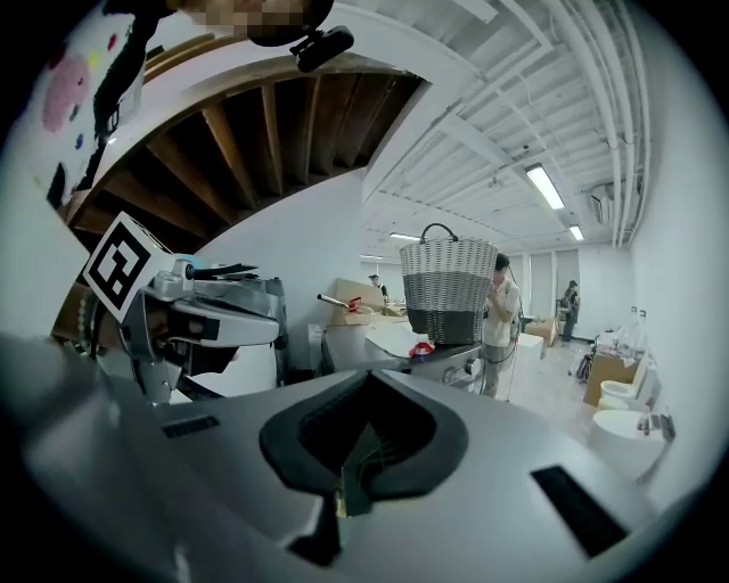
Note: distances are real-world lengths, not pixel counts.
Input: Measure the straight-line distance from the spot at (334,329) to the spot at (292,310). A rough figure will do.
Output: 108 cm
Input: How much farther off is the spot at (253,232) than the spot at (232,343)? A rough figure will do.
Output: 135 cm
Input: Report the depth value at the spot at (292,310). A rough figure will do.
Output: 171 cm
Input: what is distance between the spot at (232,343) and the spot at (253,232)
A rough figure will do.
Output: 179 cm
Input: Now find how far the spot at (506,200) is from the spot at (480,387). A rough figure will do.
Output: 321 cm
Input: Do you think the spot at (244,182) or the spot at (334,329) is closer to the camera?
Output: the spot at (334,329)
